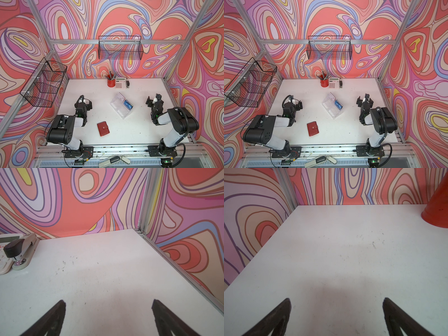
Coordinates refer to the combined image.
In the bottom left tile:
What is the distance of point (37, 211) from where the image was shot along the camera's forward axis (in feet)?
1.15

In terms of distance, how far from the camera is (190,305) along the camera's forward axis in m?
0.19

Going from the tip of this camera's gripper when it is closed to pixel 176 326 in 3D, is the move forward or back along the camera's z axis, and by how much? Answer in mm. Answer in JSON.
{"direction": "back", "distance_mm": 29}

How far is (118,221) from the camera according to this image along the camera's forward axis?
0.46 m

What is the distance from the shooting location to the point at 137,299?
0.656ft

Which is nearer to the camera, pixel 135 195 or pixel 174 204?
pixel 174 204

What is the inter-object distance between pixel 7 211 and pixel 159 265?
0.55 m

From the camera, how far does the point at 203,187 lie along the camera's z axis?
9.70 inches

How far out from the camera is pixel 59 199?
1.150 feet

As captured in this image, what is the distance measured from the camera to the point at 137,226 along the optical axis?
0.50m

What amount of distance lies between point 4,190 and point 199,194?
590 millimetres

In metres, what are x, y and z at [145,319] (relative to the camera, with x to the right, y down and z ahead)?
(0.060, 0.114, 0.173)

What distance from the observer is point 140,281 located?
0.23 meters

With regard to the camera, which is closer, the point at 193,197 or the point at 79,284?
the point at 79,284

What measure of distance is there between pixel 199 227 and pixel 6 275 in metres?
0.53

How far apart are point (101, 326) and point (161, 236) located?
379mm

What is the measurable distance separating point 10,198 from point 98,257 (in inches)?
14.30

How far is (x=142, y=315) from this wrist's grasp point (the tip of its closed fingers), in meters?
0.12

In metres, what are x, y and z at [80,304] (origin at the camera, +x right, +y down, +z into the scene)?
(-0.064, 0.099, 0.187)

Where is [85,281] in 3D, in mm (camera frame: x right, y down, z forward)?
(-66, 67, 229)

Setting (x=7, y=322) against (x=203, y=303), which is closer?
(x=7, y=322)

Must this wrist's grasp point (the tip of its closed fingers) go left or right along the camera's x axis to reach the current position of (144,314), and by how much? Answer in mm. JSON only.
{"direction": "right", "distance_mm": 66}

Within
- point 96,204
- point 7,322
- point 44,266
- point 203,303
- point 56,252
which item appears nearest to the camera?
point 7,322

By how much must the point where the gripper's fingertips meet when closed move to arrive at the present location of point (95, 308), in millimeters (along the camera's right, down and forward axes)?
(-26, 54, 87)

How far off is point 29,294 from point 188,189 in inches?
18.94

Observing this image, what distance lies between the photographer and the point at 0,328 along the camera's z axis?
0.15 meters

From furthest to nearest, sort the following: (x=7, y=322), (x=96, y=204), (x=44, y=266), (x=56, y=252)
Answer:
(x=96, y=204) > (x=56, y=252) > (x=44, y=266) > (x=7, y=322)
